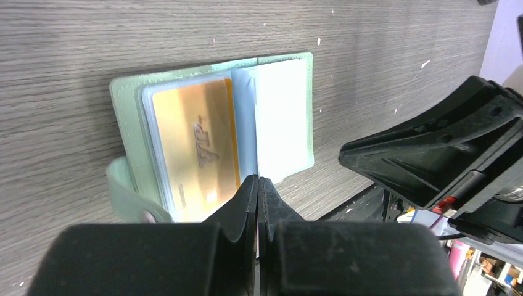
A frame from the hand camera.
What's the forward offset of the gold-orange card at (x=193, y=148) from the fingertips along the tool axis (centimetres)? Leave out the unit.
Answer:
2.4
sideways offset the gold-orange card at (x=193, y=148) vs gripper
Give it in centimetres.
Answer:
left 3.8
